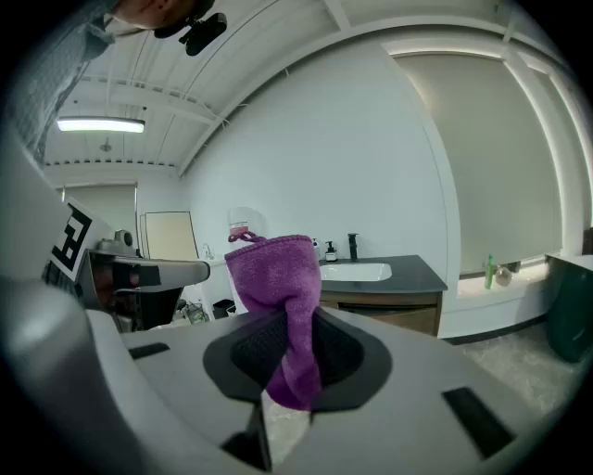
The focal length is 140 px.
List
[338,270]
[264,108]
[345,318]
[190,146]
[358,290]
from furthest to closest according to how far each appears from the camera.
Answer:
[190,146] → [264,108] → [338,270] → [358,290] → [345,318]

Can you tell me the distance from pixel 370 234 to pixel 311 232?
44.4 centimetres

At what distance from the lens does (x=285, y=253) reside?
0.093 metres

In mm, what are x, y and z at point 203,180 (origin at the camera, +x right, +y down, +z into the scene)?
(-1671, -989, 2095)

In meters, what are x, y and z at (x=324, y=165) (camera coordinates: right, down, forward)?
(0.202, -0.545, 0.998)

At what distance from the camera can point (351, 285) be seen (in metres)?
0.559

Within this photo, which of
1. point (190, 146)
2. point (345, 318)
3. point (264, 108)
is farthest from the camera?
point (190, 146)

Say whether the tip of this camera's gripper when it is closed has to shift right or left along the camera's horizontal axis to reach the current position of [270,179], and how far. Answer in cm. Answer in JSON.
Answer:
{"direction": "left", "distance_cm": 26.9}

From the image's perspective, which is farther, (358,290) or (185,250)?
(185,250)

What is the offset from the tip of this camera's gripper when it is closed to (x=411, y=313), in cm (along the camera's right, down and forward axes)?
(43.3, 23.4, 29.6)

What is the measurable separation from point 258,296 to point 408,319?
2.002 feet

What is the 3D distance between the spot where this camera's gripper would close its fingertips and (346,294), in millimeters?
516

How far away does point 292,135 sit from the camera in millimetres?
1110

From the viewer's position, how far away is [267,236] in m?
1.382

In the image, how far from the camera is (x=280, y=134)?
3.852 ft

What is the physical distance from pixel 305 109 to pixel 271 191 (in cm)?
84.2

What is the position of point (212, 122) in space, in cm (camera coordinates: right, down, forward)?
(-129.2, -171.3, 156.9)

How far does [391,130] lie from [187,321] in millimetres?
3049

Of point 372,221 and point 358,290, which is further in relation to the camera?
point 372,221

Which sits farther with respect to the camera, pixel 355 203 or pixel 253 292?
pixel 355 203

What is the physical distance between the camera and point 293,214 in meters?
1.195

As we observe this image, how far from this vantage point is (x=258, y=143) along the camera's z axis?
132.7cm

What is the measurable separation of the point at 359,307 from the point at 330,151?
3.412ft

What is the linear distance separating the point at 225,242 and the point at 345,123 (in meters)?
1.930

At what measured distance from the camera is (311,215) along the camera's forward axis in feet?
3.626

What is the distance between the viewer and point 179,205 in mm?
2576

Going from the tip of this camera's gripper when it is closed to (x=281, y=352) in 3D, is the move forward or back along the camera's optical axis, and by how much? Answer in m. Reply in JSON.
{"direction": "back", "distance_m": 0.020}
